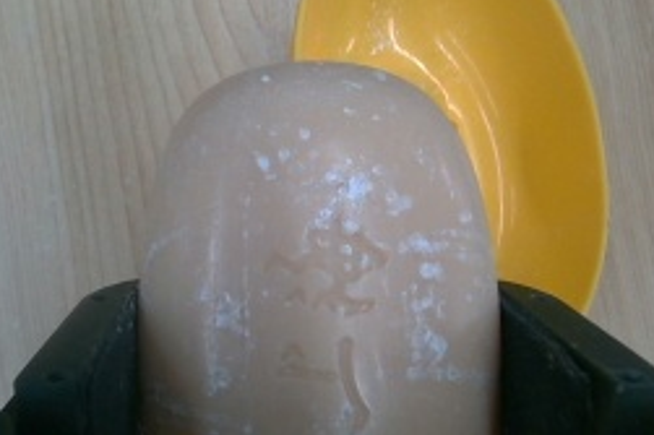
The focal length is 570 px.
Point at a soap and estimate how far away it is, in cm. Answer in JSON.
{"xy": [319, 337], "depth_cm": 7.6}
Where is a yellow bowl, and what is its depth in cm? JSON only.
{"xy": [467, 37], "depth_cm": 18.4}
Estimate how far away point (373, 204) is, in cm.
7.9
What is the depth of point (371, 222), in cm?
7.8
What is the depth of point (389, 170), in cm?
8.0
